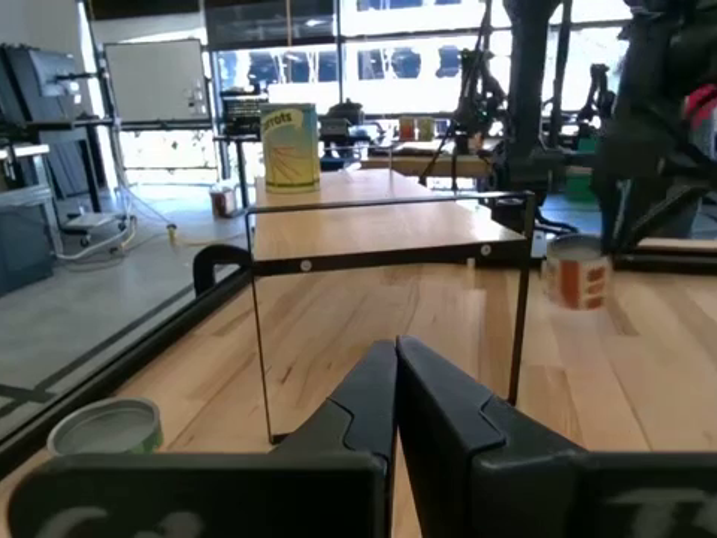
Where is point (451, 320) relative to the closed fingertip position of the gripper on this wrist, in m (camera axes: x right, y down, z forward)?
(0.101, 0.040, 0.460)

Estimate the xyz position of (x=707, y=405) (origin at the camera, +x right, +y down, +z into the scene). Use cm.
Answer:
(28.8, 11.3, 40.1)

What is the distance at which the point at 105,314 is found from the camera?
2680 millimetres

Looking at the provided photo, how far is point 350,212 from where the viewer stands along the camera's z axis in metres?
0.45

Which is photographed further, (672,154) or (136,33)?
(136,33)

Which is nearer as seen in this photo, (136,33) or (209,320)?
(209,320)

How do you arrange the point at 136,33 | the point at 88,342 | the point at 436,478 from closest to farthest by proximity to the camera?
the point at 436,478 < the point at 88,342 < the point at 136,33

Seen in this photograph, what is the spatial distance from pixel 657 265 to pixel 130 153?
4697 mm

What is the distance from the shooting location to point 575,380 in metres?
0.44

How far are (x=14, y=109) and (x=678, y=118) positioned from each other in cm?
450.7

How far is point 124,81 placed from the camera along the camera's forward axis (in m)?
4.15

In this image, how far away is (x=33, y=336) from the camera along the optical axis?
2434mm

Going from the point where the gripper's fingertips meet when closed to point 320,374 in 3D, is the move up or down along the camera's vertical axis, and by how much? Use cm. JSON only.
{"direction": "down", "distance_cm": 8.1}

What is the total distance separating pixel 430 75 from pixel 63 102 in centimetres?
298.1

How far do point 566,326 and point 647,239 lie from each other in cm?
34.2

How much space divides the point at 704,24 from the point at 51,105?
4.53m

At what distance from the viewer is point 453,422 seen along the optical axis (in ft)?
0.22

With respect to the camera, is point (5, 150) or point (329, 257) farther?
point (5, 150)

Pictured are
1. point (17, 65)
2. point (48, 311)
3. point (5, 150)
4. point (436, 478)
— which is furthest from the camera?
point (17, 65)

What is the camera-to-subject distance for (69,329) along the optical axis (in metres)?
2.50

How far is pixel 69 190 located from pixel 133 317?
1720mm

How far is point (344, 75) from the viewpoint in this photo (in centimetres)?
410.2

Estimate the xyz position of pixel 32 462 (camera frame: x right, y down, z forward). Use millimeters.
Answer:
(-247, 146, 355)

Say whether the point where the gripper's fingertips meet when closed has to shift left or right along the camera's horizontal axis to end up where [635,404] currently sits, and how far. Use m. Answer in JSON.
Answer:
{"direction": "right", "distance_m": 0.224}

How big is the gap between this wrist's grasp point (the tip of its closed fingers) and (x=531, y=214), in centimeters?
27.4

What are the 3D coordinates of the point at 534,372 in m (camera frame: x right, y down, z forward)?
(0.165, 0.098, 0.458)

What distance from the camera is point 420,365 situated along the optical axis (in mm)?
89
